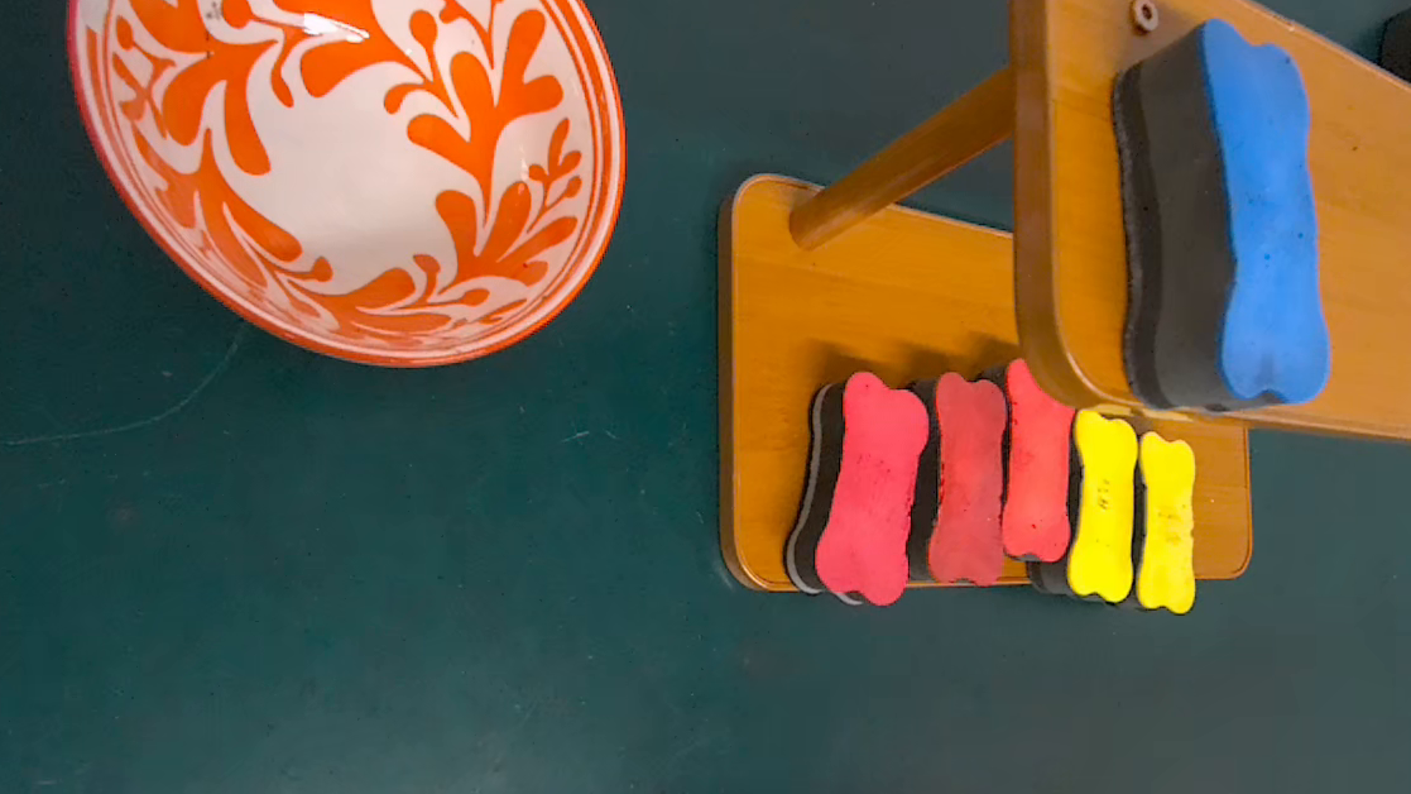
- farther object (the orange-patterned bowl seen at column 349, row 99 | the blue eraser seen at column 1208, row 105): orange-patterned bowl
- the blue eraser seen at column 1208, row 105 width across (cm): 3.7
